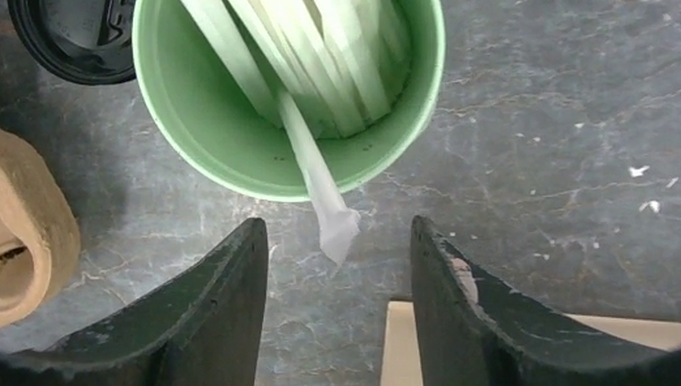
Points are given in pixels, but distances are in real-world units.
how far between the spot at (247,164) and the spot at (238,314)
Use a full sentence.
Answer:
The distance separating the spot at (247,164) and the spot at (238,314) is roughly 11.3cm.
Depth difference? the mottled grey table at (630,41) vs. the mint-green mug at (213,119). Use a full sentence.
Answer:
The additional distance from the camera to the mottled grey table at (630,41), beyond the mint-green mug at (213,119), is 10.6cm.
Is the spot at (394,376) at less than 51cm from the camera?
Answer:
Yes.
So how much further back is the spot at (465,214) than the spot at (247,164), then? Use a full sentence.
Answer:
How much farther the spot at (465,214) is than the spot at (247,164) from the camera: 14.5cm.
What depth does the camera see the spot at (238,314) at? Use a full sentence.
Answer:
The distance from the camera to the spot at (238,314) comes out to 9.9cm.
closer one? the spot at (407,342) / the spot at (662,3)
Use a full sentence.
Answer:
In the depth comparison of the spot at (407,342) and the spot at (662,3), the closer one is the spot at (662,3).
